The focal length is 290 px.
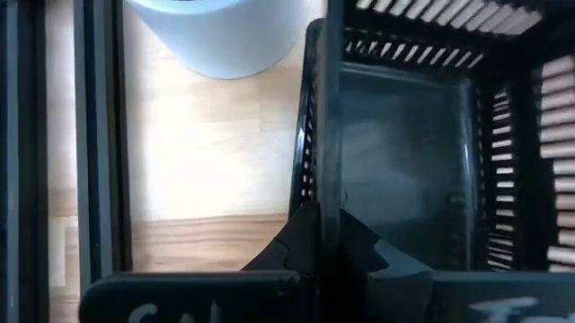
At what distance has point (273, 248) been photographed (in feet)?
0.228

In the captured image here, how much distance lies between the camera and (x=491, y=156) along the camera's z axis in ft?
0.579

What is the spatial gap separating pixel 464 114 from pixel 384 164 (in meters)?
0.066

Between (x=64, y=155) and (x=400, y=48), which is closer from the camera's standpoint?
(x=400, y=48)

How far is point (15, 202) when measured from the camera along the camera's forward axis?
182 mm

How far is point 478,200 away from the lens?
0.593 feet

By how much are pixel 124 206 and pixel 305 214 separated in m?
0.150

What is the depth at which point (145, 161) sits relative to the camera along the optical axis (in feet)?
0.649

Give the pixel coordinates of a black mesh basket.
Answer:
[404,152]

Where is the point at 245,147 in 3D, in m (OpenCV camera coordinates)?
(-0.030, -0.012, 0.197)

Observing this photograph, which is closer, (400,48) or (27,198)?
(400,48)

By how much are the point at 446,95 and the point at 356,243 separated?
0.157 metres

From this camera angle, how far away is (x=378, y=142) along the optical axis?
176mm

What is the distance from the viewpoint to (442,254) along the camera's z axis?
176 millimetres

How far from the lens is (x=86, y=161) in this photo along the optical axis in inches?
7.10

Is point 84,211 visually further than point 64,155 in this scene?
No

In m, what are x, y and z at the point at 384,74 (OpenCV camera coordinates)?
(0.059, -0.057, 0.181)

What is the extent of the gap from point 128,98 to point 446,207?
0.224m
